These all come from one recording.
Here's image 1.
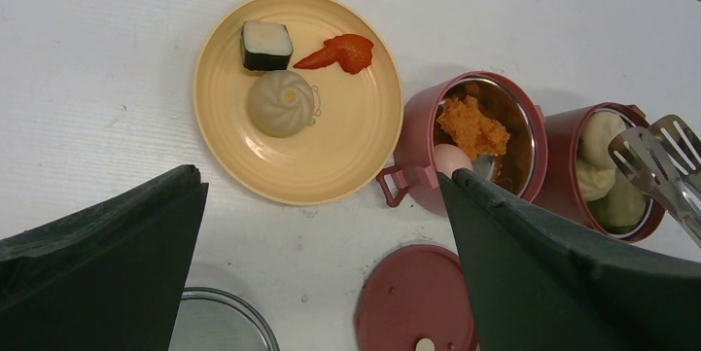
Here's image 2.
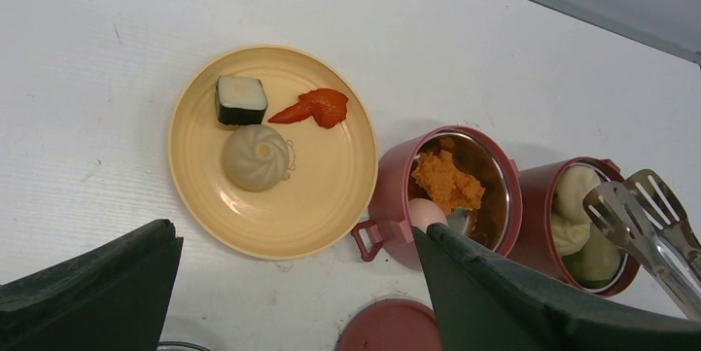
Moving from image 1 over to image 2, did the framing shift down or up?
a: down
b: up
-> b
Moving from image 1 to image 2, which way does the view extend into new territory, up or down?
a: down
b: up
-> b
